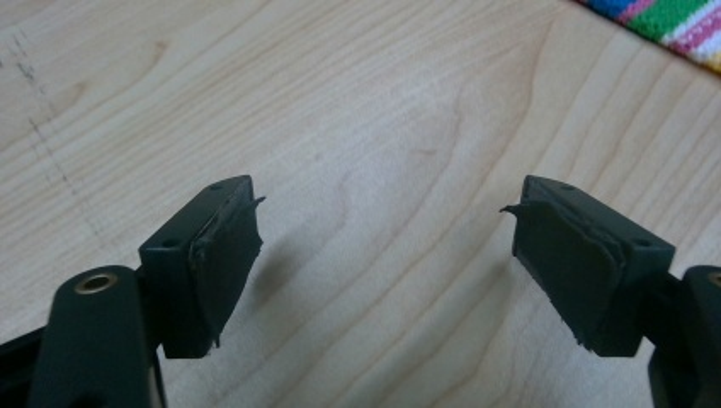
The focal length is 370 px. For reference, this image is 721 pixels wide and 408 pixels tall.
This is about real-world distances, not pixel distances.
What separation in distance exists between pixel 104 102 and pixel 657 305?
0.565 ft

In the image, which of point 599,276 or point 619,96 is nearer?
point 599,276

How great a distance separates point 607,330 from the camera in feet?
0.23

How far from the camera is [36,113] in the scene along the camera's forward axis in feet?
0.44

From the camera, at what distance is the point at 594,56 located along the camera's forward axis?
0.14 m

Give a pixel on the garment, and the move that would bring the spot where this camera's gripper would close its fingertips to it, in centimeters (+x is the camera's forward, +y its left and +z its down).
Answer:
(672, 21), offset (3.3, -11.3, -7.4)

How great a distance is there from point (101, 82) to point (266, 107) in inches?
2.61

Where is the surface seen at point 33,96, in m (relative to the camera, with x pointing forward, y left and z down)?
(0.137, 0.122, -0.041)

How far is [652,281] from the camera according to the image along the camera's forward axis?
64 millimetres

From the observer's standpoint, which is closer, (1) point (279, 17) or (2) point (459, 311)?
(2) point (459, 311)

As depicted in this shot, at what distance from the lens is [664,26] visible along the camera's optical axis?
144 millimetres

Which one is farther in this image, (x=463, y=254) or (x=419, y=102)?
(x=419, y=102)

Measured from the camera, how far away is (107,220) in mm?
114

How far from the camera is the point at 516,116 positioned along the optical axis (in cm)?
13.1

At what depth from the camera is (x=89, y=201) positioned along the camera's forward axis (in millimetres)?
117

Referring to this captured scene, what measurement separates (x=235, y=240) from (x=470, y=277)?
0.07 meters

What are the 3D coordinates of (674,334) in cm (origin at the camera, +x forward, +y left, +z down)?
(6.1, -5.2, 2.1)
